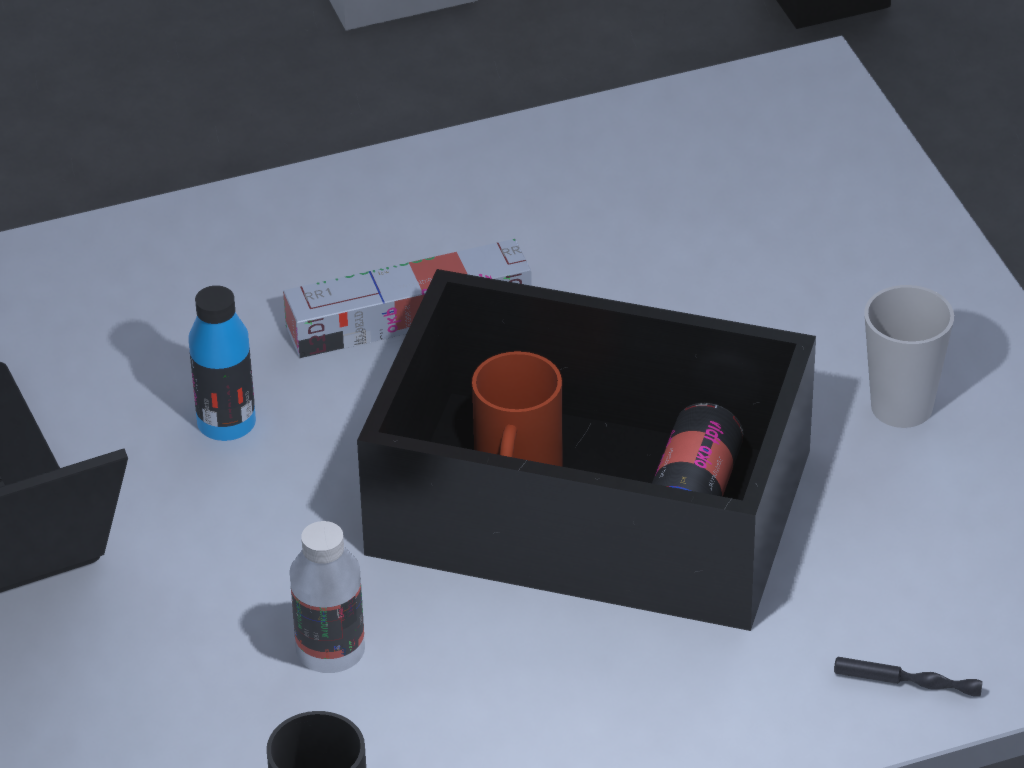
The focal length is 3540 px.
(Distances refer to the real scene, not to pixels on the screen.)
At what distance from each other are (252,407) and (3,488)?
361 millimetres

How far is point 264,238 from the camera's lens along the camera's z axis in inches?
116.48

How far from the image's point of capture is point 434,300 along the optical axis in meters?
2.714

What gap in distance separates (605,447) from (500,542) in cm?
16.8

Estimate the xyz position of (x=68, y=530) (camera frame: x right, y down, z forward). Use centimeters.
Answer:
(-32.3, 10.7, 258.2)

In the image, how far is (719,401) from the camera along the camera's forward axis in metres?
2.733

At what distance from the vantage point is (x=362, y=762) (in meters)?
2.381

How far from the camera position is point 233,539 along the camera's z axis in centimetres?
269.6

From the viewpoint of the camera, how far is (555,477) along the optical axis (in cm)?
256.8

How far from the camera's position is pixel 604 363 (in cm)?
274.1

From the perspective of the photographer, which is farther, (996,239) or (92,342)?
(996,239)

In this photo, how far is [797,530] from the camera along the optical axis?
2.694 m

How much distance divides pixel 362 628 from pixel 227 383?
10.13 inches

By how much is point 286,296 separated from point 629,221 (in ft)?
1.025

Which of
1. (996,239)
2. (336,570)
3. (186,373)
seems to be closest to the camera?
(336,570)

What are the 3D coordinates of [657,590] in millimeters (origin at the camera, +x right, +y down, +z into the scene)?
(107, 152, 2616)
